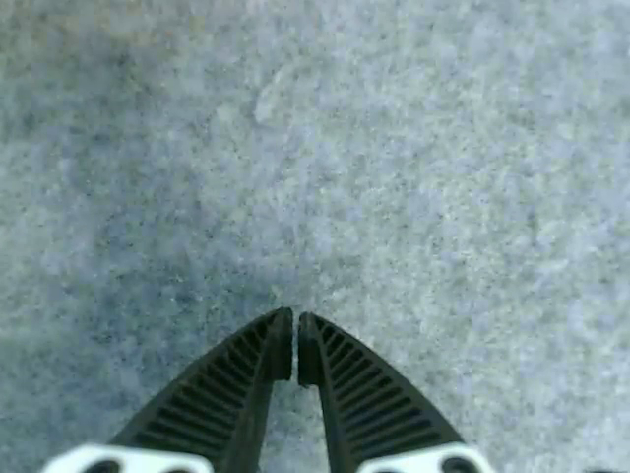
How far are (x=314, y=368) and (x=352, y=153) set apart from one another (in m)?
0.069

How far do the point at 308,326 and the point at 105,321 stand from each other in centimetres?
6.9

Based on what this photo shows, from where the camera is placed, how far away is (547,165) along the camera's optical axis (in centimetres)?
13.9

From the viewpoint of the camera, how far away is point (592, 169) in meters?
0.138

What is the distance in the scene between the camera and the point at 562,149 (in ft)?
0.457

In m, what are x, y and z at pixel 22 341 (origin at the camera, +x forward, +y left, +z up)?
(0.141, 0.097, -0.033)

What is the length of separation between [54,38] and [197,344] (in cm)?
11.9

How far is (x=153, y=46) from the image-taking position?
0.154 meters

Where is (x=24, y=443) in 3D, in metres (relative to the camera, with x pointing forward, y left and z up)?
(0.136, 0.093, -0.064)

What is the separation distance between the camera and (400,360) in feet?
0.435

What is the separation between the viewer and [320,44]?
14.9cm

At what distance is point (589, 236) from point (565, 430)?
0.057 m

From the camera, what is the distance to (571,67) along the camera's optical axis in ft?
0.468

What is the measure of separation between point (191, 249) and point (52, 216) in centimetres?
4.8

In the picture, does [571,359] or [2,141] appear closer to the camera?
[571,359]

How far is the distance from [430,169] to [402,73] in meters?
0.034

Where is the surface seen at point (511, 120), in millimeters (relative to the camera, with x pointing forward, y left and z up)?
(142, -59, 37)

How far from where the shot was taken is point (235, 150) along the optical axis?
5.74 inches

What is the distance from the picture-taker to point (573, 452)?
126 millimetres
